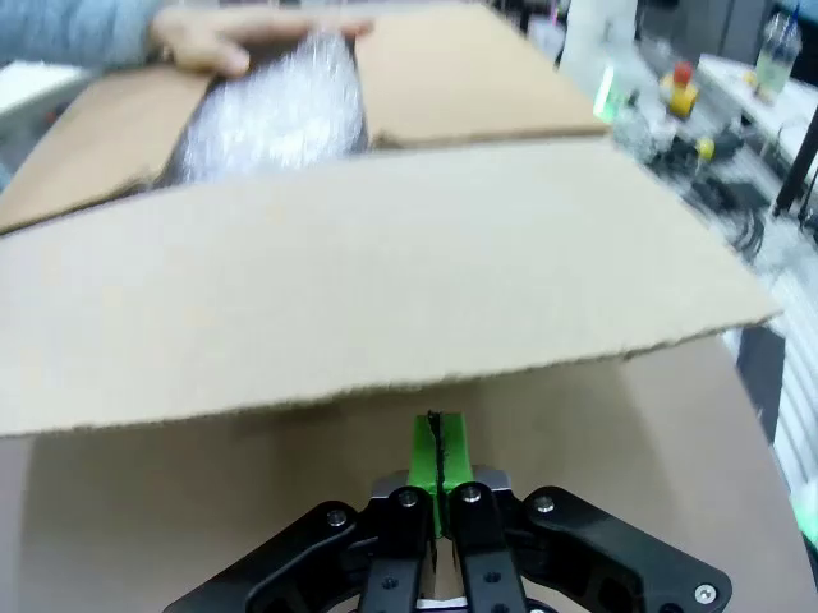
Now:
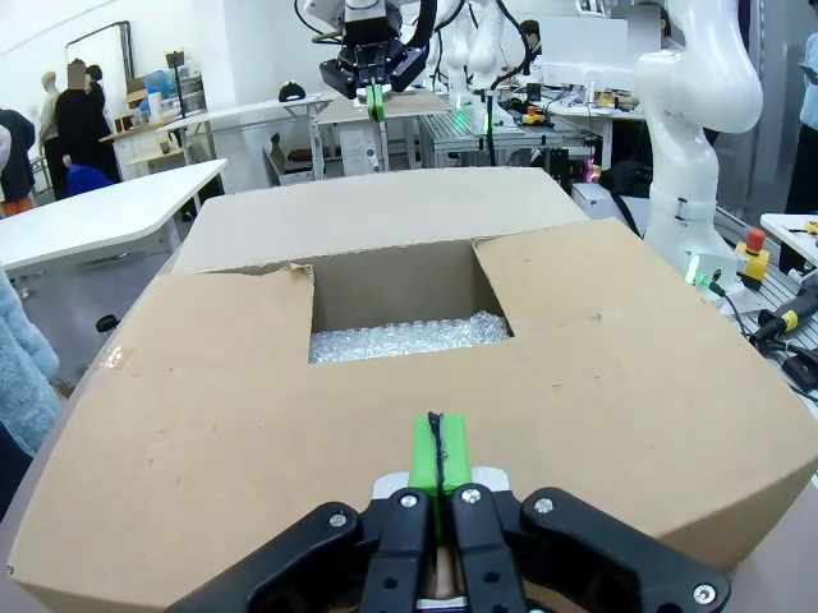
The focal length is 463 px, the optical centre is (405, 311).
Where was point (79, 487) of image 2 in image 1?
[36, 182]
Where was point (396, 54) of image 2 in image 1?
out of view
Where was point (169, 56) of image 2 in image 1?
out of view
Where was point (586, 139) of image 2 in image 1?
out of view
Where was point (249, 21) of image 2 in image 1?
out of view
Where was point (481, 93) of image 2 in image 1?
out of view
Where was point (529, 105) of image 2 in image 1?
out of view
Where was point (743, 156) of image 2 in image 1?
[716, 24]
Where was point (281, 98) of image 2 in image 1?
out of view
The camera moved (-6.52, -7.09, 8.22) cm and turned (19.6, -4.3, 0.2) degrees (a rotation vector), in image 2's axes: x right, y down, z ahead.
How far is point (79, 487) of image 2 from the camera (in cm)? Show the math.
Match in image 1: (36, 182)
Lens distortion: too large to triangulate
Estimated depth ≈ 14.4 cm
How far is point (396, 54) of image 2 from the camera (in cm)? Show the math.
Match in image 1: out of view, so can't triangulate
Estimated depth ≈ 49.1 cm
